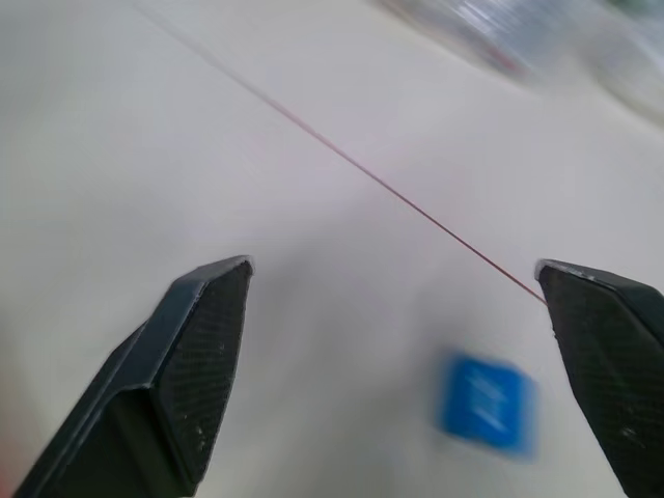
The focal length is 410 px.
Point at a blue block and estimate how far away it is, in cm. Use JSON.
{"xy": [488, 407], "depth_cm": 12.9}
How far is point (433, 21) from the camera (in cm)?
28.4
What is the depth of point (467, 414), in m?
0.13
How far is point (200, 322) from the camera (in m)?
0.07
